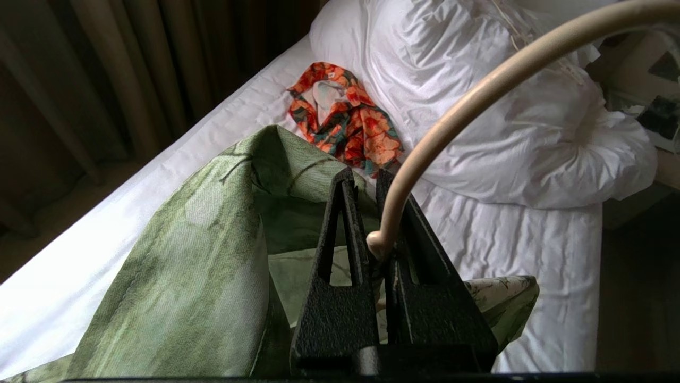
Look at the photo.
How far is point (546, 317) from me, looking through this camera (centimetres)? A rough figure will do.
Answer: That's 78 centimetres.
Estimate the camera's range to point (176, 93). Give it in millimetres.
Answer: Roughly 1599 millimetres from the viewpoint.
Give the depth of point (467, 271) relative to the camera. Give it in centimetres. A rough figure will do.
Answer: Somewhere near 83 centimetres.
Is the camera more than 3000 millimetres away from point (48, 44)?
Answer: No.
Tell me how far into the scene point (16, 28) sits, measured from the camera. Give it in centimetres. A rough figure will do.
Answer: I'd say 121 centimetres.
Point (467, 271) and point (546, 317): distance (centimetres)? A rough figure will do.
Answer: Roughly 20 centimetres in a straight line.
